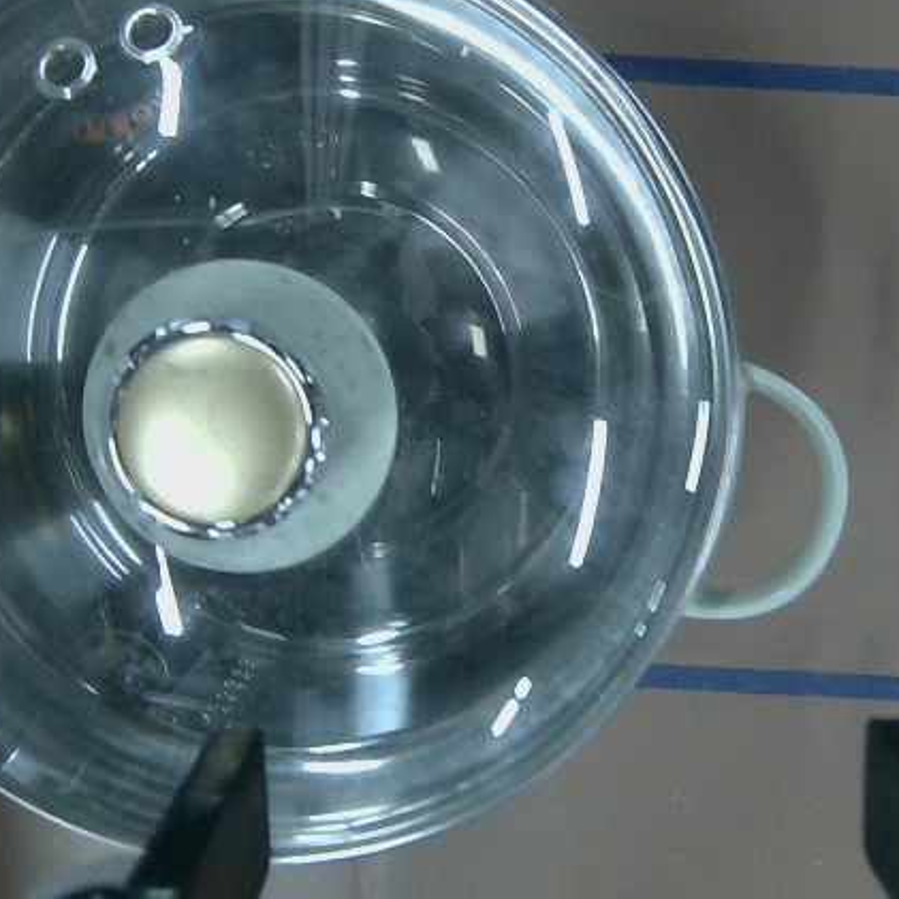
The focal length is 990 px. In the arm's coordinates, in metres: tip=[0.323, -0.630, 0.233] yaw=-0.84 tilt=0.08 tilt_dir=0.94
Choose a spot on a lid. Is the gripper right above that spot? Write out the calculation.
Lid: pixel (270, 374)
Spot straight below the gripper: (528, 526)
Offset right in the image ≈ -0.055 m
Offset up in the image ≈ 0.061 m
Image right, in the arm's axes = (cos(yaw), sin(yaw)) = (cos(-0.84), sin(-0.84)) = (0.667, -0.745)
Image up, in the arm's axes = (-sin(yaw), cos(yaw)) = (0.745, 0.667)
Move = offset right × image right + offset up × image up = -0.055 × (0.667, -0.745) + 0.061 × (0.745, 0.667) = (0.009, 0.082) m
Goal = tip + move = (0.323, -0.630) + (0.009, 0.082) = (0.332, -0.548) m
Distance to move = √(0.009² + 0.082²) = 0.082 m
Lined up (within 0.02 m)? 0.082 ≥ 0.02, so no
